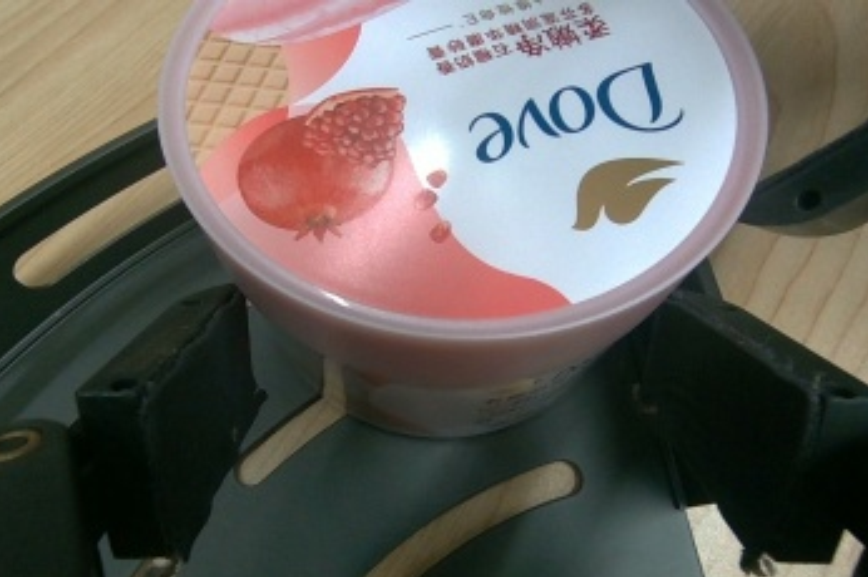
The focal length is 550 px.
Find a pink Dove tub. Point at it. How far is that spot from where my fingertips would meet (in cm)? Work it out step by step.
Where the fingertips would meet: pixel (445, 337), depth ≈ 11.4 cm
Pink Dove tub: pixel (485, 181), depth ≈ 8.0 cm
Forward = object depth - fingertip depth = 8.0 - 11.4 = -3.4 cm
Right of the fingertips ≈ 0.3 cm
Down from the fingertips ≈ -2.5 cm
Straight-line distance = sqrt(forward^2 + right^2 + down^2) = sqrt((-3.4)^2 + 0.3^2 + (-2.5)^2) = 4.2 cm
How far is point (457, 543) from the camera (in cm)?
12.4
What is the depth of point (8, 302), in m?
0.13
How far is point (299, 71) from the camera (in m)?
0.09
